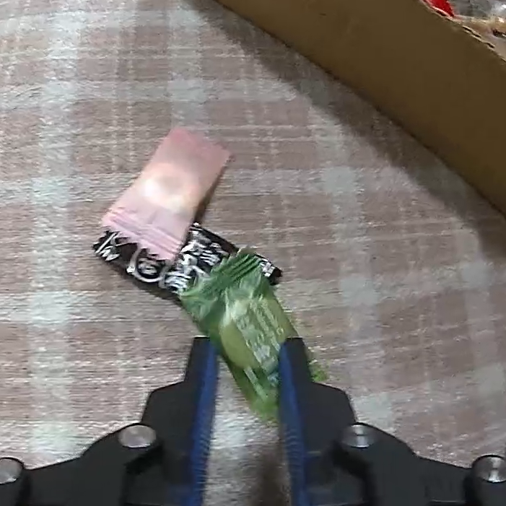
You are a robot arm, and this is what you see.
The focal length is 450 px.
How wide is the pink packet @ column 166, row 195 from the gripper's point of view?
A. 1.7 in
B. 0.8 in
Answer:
B. 0.8 in
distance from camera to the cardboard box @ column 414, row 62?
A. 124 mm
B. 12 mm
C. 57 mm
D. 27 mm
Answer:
A. 124 mm
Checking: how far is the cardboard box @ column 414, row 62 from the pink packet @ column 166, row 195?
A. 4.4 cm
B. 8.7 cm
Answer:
B. 8.7 cm
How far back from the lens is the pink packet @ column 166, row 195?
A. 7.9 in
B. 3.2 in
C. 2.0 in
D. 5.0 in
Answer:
D. 5.0 in
